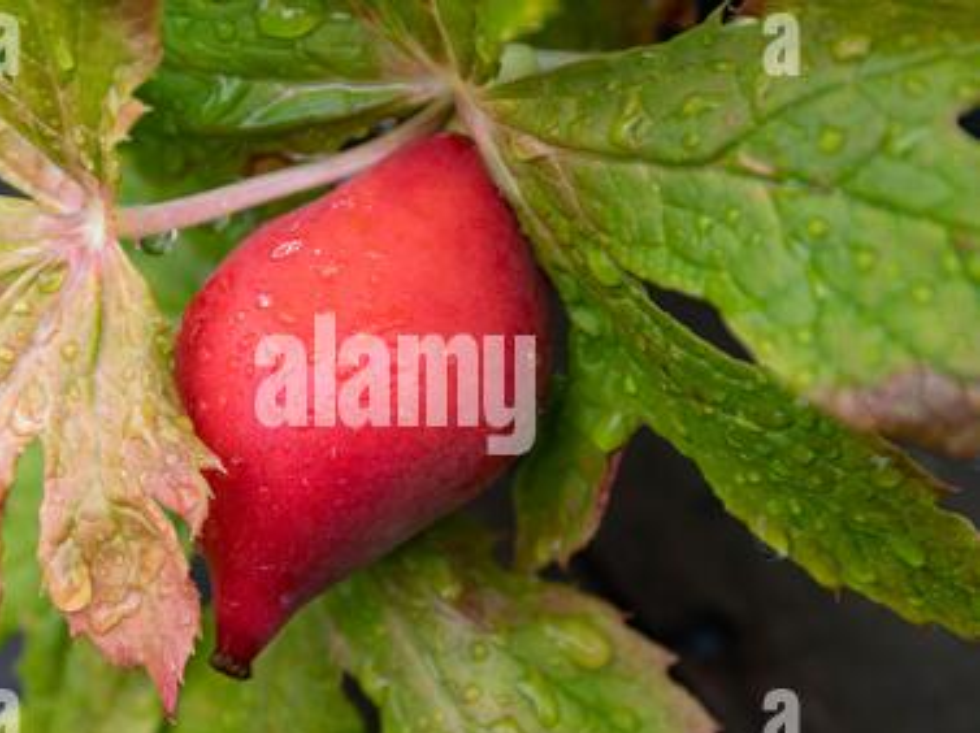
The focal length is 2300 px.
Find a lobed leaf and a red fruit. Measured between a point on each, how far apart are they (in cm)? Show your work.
Lobed leaf: at (123, 479), depth ≈ 20.4 cm
Red fruit: at (339, 469), depth ≈ 20.8 cm
Offset across the image ≈ 1.9 cm
Depth offset = 20.8 - 20.4 = 0.4 cm
Straight-line distance = √(offset across the image² + depth offset²) = √(1.9² + 0.4²) = 1.9 cm
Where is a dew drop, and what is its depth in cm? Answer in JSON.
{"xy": [580, 643], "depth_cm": 24.6}
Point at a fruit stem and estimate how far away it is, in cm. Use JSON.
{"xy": [276, 183], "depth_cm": 22.1}
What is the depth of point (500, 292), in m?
0.21
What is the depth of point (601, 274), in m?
0.21
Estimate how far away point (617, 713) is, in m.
0.25
